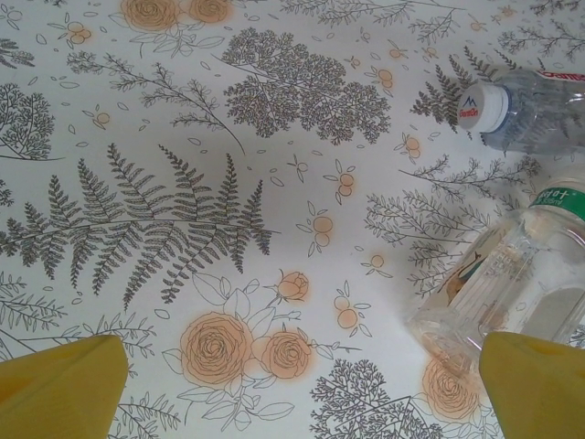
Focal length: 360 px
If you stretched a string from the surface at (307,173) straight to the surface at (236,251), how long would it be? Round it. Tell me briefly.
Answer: That's roughly 7 centimeters.
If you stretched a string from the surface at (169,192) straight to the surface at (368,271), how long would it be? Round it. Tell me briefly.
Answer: That's roughly 14 centimeters.
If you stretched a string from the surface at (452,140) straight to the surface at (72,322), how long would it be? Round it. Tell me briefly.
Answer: That's roughly 28 centimeters.
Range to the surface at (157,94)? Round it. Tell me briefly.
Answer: Approximately 24 centimeters.
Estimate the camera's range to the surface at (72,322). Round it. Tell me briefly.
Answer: Close to 19 centimeters.
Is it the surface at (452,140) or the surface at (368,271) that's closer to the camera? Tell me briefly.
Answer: Looks like the surface at (368,271).
